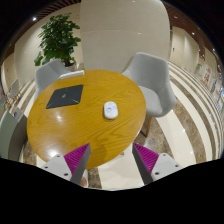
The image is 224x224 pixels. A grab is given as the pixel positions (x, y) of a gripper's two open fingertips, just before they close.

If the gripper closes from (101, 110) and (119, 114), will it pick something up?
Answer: Yes

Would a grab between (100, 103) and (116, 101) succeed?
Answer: No

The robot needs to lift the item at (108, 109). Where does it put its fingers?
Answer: [[102, 112], [119, 110]]

